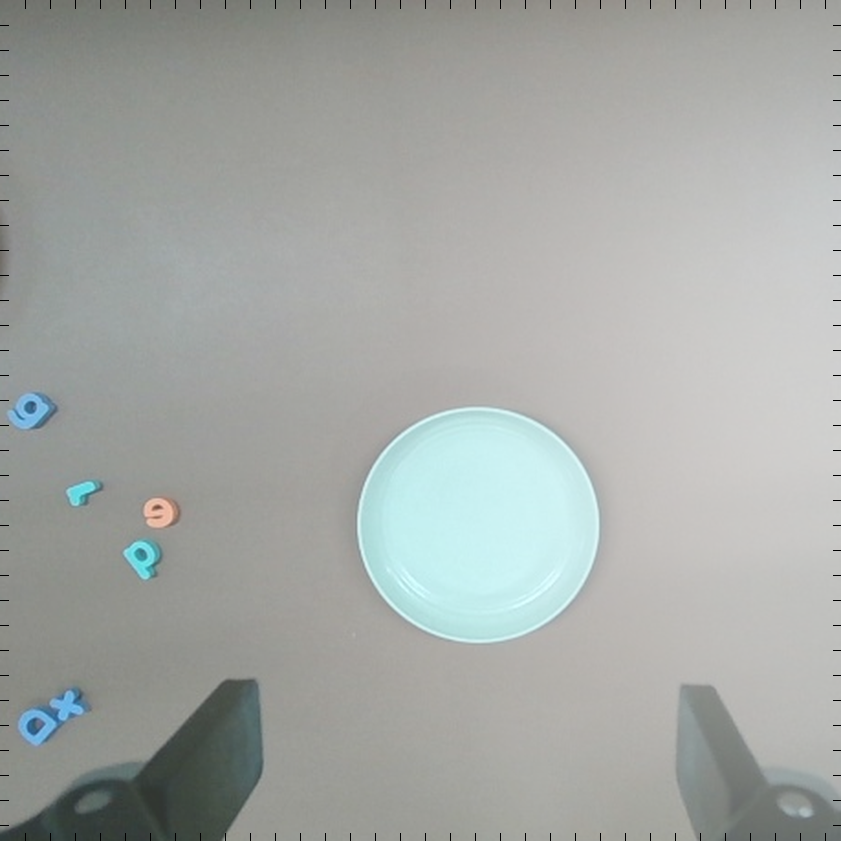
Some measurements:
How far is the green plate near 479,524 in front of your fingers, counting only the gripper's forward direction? 43.3 cm.
